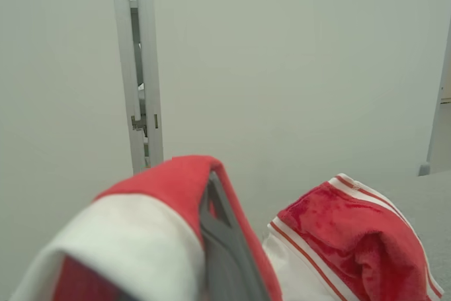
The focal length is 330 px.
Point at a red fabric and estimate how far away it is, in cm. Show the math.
Location: (363, 240)
Edge pixels: (347, 285), (408, 225)
Span in the image = sqrt((408 - 347)^2 + (285 - 225)^2) = 86 px
Actual span: about 7.4 cm
Distance = focal length * actual span / span in the image = 330 * 7.4 / 86 = 28.4 cm
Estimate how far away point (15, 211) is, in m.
0.735
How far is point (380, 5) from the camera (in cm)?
85.6
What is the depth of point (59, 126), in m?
0.719
